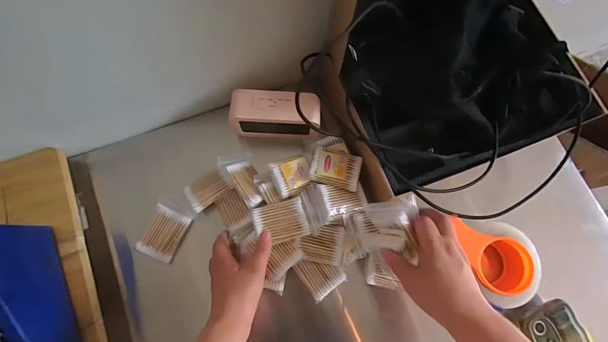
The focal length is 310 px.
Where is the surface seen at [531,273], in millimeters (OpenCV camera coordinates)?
(313, 141, 422)

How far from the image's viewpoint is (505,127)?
44.7 cm

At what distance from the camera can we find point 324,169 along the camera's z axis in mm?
455

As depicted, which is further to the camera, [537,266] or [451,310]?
[537,266]

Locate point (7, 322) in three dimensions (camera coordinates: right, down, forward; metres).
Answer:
(-0.316, 0.162, 0.326)

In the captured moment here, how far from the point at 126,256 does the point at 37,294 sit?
16.0cm

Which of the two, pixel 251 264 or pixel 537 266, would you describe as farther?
pixel 537 266

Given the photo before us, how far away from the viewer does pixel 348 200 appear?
45.8 centimetres

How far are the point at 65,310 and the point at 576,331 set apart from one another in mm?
688

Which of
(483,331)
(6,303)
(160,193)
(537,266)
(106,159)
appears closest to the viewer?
(483,331)

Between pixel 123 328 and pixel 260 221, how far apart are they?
0.866 feet

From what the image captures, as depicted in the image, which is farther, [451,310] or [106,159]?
[106,159]

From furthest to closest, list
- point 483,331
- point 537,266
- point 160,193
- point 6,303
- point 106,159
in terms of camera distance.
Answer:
point 160,193, point 106,159, point 537,266, point 6,303, point 483,331

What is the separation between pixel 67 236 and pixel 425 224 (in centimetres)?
47.6

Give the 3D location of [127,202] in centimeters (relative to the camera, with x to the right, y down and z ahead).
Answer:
(-30.5, 5.4, 53.0)

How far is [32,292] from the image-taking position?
360 mm

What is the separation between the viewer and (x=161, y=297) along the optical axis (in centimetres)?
75.4

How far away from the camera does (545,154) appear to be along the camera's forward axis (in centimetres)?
54.1

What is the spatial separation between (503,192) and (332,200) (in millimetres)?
385

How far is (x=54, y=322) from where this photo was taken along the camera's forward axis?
1.204 feet

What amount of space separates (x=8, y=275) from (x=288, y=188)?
34.1 centimetres

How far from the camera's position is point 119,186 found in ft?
1.729

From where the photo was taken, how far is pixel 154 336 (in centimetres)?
71.6
